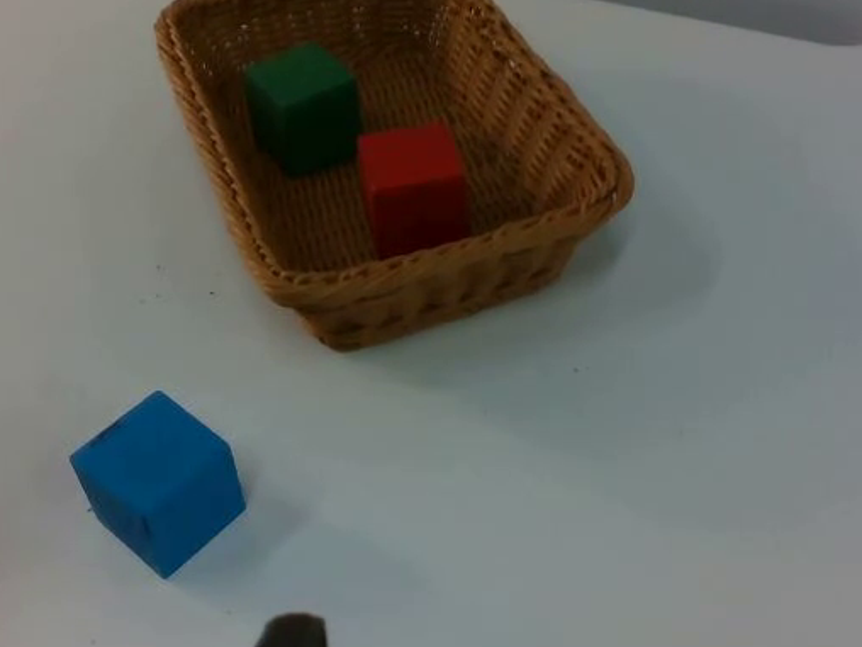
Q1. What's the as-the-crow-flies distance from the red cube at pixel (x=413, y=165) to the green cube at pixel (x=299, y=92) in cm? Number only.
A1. 9.5

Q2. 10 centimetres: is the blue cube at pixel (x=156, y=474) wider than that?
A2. no

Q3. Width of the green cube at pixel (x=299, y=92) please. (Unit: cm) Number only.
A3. 6.5

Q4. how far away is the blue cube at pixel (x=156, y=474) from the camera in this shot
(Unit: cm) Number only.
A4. 42.6

